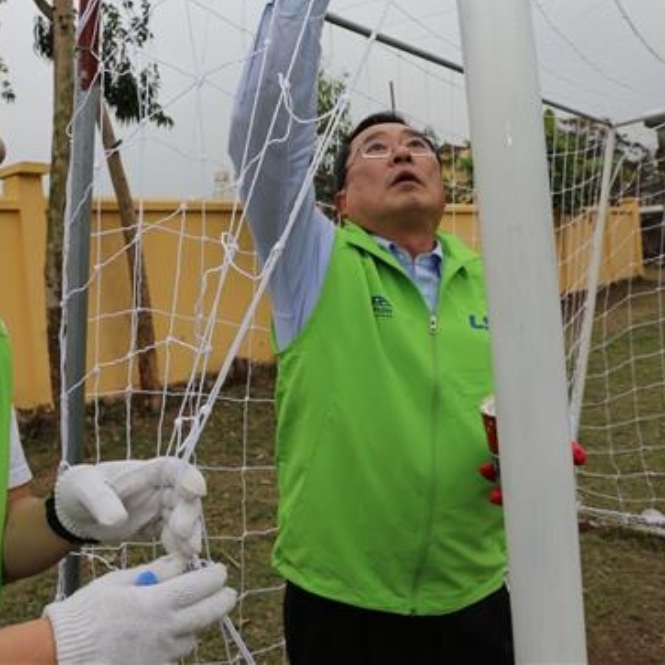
The white glove located at (132,502) lies at roughly 1083 mm from the camera.
